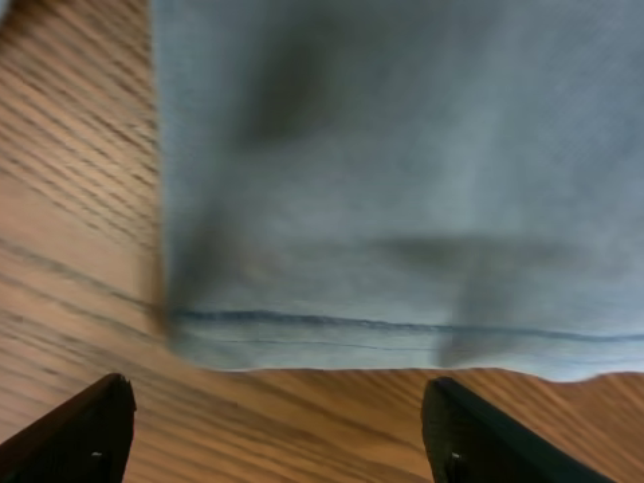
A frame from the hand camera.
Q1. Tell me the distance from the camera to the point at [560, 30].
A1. 7 centimeters

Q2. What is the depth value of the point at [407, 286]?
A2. 10 centimeters

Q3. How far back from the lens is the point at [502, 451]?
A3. 7 centimeters

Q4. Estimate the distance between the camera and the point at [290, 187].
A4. 9 centimeters

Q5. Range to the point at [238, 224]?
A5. 9 centimeters

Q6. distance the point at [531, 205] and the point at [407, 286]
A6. 3 centimeters

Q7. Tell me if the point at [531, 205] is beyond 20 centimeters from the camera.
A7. Nope

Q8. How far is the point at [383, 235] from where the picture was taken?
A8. 9 centimeters

